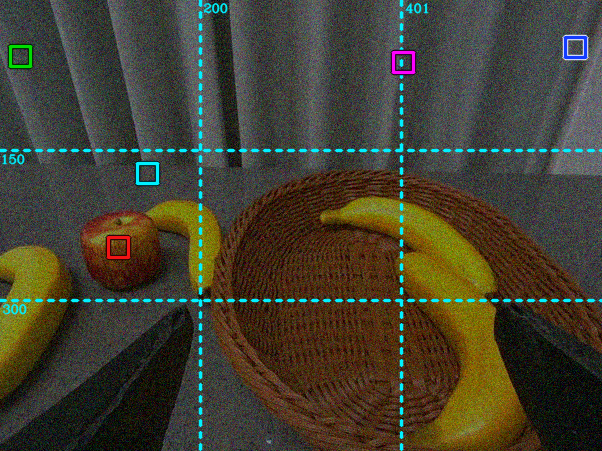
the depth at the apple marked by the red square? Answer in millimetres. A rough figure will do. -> 331 mm
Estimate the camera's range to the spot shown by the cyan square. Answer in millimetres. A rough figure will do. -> 613 mm
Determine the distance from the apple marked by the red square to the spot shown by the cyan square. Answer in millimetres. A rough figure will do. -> 315 mm
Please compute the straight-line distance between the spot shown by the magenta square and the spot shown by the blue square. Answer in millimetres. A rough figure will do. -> 248 mm
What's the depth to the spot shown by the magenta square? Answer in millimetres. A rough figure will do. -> 557 mm
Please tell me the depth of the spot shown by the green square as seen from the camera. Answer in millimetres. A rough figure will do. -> 574 mm
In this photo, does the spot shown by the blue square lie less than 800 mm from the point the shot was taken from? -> yes
